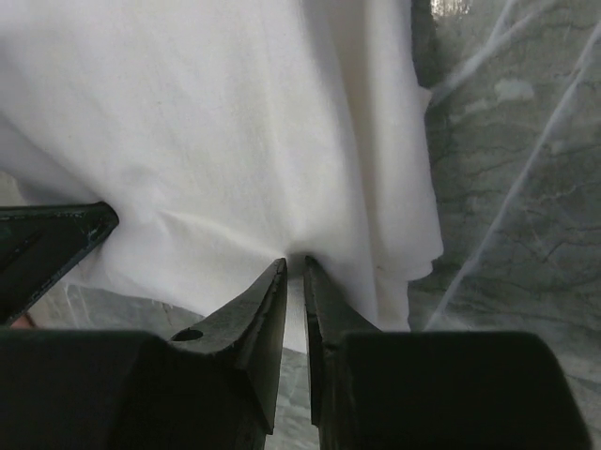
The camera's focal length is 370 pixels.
camera depth of the surface at (208, 146): 155 millimetres
far object the surface at (496, 61) vs the surface at (25, 187): the surface at (25, 187)
the surface at (277, 195) range from camera: 146 millimetres
nearer item, the surface at (50, 147) vs the surface at (409, 156): the surface at (409, 156)
lens-to-surface at (573, 358) distance: 118 millimetres
Euclidean the surface at (25, 187)–the surface at (208, 146): 144 millimetres
